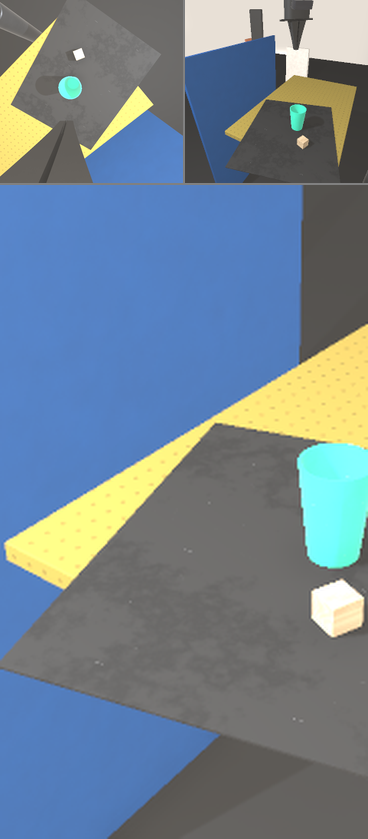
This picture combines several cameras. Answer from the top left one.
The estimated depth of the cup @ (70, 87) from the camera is 52.6 centimeters.
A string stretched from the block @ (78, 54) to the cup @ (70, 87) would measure 14.1 centimeters.
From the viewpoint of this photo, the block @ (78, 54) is 47.0 centimeters away.
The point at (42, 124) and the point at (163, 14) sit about 154.3 centimeters from each other.
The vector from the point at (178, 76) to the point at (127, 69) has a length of 126.7 centimeters.
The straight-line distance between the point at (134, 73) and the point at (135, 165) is 46.1 centimeters.
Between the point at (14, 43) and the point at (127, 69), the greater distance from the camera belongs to the point at (14, 43).
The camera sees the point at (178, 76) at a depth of 147.8 centimeters.
